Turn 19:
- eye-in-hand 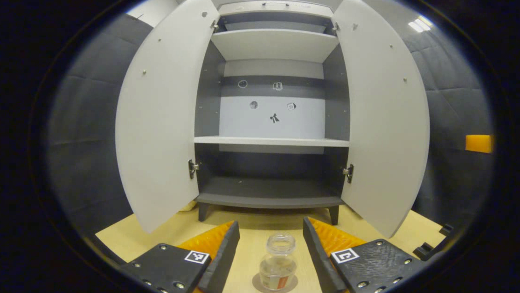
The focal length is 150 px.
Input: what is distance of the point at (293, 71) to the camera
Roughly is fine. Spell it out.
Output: twenty-five inches
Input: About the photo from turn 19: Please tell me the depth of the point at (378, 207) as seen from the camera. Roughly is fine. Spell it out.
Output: nine inches
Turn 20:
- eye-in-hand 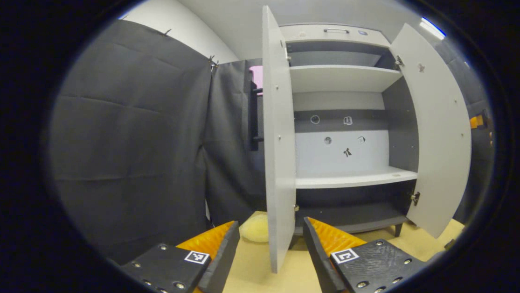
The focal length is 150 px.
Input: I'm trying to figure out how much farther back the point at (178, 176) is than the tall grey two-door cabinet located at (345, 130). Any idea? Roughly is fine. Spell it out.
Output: seven inches
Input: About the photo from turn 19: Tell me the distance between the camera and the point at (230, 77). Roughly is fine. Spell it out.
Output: twenty-six inches
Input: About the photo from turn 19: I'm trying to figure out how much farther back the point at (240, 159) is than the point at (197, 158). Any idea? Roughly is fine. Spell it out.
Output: eight inches
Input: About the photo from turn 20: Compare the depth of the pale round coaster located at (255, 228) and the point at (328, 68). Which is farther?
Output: the pale round coaster located at (255, 228)
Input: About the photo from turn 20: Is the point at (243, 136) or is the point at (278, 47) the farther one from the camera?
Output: the point at (243, 136)
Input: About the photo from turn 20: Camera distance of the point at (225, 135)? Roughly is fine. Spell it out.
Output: forty-four inches
